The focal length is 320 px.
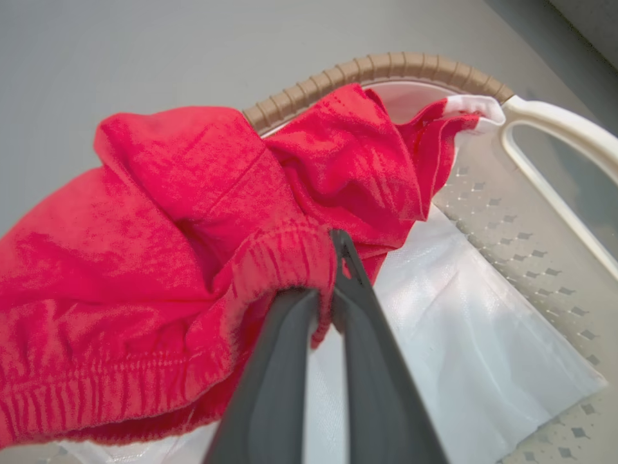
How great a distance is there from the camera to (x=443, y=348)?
201mm

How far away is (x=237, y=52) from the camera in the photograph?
0.30 meters

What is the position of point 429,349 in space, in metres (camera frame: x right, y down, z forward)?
(0.079, 0.076, 0.203)

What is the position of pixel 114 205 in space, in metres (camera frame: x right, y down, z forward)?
(-0.071, -0.010, 0.114)

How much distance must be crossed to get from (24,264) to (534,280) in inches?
9.66

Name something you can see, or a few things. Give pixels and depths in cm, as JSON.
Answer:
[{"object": "bright red fabric garment", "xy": [162, 225], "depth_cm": 11.8}, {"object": "oval cream perforated plastic basket", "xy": [613, 167], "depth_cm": 11.6}]

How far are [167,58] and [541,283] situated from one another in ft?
1.17

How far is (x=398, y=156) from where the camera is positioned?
133mm

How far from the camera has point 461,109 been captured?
139mm

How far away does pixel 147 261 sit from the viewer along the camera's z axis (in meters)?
0.12

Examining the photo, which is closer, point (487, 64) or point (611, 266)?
point (611, 266)

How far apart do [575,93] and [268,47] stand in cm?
32.7

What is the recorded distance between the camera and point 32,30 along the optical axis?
29.6 centimetres

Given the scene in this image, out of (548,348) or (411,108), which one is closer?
(411,108)

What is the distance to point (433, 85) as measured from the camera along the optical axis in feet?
0.46

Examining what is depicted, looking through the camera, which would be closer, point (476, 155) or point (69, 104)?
point (476, 155)

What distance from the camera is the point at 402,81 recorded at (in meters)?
0.14

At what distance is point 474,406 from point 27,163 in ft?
1.31
